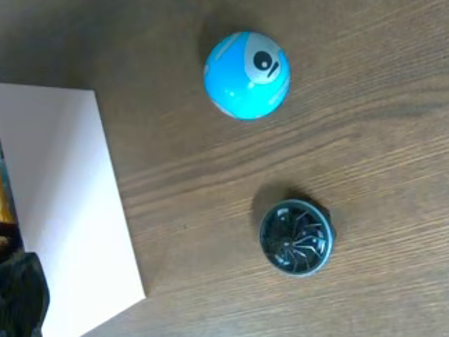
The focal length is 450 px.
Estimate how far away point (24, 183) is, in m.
0.323
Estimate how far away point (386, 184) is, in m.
0.310
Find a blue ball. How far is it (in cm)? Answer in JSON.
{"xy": [246, 73], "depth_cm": 28.9}
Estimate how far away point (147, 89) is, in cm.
38.5
